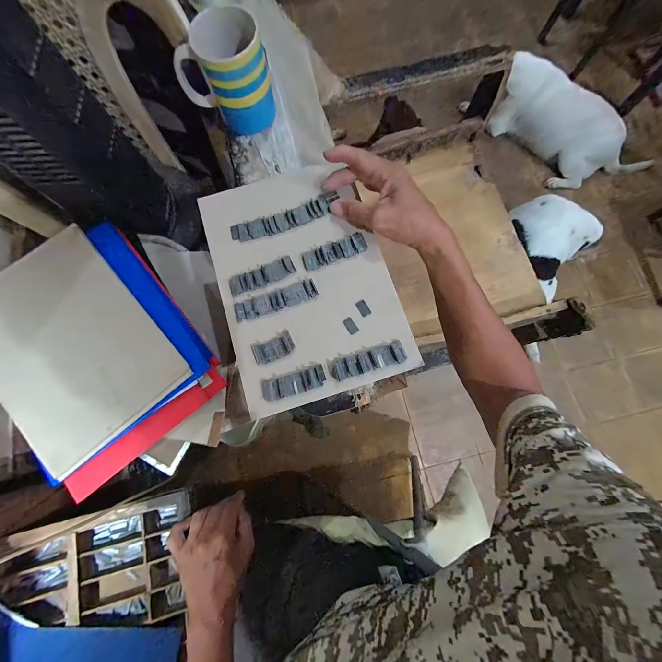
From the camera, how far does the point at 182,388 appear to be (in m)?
0.39

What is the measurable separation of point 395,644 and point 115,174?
25.66 inches

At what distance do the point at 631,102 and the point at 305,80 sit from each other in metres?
1.59

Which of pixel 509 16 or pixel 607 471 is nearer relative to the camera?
pixel 607 471

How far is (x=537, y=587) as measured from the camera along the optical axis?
203 mm

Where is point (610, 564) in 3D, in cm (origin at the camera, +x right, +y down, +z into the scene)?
(18.1, 15.2, 18.2)

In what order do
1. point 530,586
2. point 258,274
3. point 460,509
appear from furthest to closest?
point 460,509 > point 258,274 > point 530,586

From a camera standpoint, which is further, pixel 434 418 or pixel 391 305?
pixel 434 418

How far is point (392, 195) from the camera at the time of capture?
1.043 ft

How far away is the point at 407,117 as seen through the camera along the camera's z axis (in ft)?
3.04

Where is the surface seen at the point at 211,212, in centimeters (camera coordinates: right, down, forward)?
(-15.7, -15.5, 36.8)

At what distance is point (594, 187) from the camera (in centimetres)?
114.6

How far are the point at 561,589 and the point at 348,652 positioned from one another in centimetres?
23.9

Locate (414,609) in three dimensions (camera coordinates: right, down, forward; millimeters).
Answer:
(82, 272, 274)

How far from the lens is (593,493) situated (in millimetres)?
218

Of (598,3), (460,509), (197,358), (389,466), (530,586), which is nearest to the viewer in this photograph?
(530,586)

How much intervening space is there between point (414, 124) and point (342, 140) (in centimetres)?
34.1

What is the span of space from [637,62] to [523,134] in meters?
0.51

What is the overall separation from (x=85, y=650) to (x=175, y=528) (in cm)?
18.1

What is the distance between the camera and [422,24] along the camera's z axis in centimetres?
142.1

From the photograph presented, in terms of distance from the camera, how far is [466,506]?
0.56 m

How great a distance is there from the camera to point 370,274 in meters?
0.34

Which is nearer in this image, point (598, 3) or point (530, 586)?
point (530, 586)
